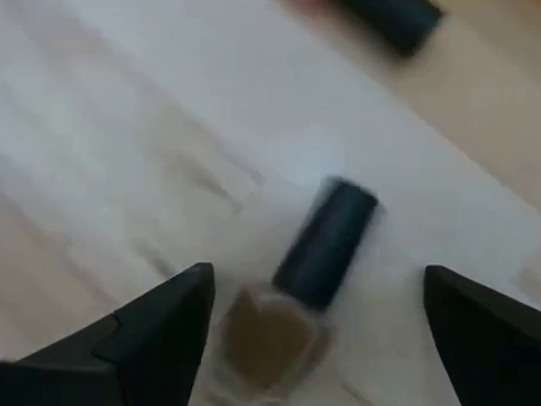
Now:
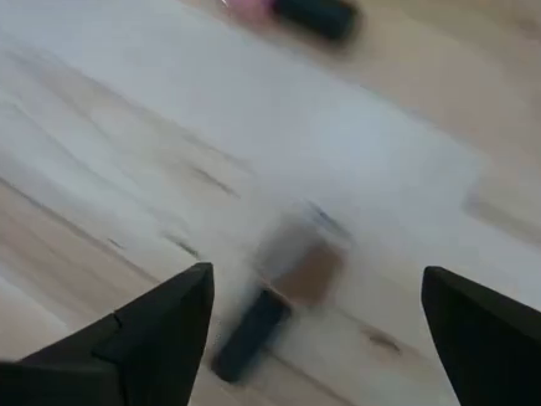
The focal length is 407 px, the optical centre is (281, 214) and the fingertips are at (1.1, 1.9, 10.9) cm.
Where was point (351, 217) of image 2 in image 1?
[377, 266]
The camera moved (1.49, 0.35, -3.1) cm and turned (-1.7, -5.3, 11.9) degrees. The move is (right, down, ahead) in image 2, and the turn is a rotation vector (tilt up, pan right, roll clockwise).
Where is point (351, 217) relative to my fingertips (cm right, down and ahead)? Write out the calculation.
Same point in image 1: (377, 266)
Lens distortion: small
With the camera's turn undone = (377, 266) rotated by (1.7, 5.3, -11.9) degrees = (425, 230)
Parallax in x = 425 - 351 = 74 px
Pixels from centre = 425 - 281 = 144 px
Depth = (focal length · move right - pixels from centre · move ahead) / parallax = (407 · 1.49 - 144 · (-3.1)) / 74 = (606.43 - (-446.4)) / 74 = 1052.83 / 74 = 14.2 cm
Right of the camera = (x - centre x) · depth / focal length = (351 - 281) · 14.2 / 407 = 2.4 cm
Down from the camera = (y - centre y) · depth / focal length = (217 - 214) · 14.2 / 407 = 0.1 cm
From the fingertips = (right, down, depth) - fingertips = (2.4, 0.1, 14.2) - (1.1, 1.9, 10.9) = (1.3, -1.8, 3.3) cm
If I closed now, would that point be between the fingertips? no
